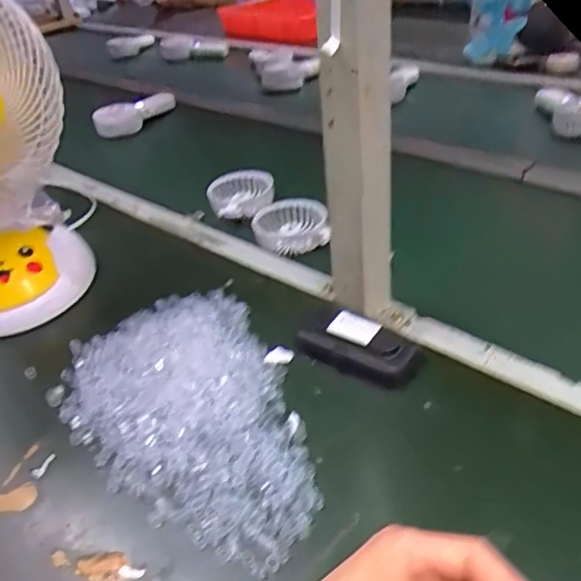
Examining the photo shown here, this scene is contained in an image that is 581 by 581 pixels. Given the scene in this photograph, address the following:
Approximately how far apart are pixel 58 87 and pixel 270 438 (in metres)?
0.399

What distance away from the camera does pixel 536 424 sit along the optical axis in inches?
16.32

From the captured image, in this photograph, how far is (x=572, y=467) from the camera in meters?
0.398

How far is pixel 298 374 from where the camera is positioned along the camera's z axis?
49.3 centimetres

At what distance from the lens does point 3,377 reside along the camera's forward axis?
1.933 feet

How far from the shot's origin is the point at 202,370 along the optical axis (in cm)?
47.9

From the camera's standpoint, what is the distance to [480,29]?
4.062 ft

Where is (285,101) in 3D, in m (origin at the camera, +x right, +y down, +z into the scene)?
(-0.011, -0.431, 1.313)

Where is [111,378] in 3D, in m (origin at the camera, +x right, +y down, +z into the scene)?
(-0.156, 0.076, 0.502)

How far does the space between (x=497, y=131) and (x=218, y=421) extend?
81.1 cm

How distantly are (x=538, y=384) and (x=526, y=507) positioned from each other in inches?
4.31

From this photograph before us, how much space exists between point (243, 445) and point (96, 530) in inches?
4.51

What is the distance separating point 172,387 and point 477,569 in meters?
0.280

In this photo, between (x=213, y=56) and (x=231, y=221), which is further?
(x=213, y=56)

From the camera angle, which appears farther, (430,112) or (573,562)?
(430,112)

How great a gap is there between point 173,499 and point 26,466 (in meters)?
0.132

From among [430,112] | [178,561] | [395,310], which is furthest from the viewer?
[430,112]

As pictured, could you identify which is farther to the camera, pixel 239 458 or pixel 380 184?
pixel 380 184

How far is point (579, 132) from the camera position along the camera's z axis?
0.894m

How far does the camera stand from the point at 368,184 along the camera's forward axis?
0.477 m

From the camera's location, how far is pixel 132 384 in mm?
490

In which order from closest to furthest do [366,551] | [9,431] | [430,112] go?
[366,551] < [9,431] < [430,112]

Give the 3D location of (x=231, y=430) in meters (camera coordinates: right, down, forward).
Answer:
(-0.045, 0.106, 0.439)
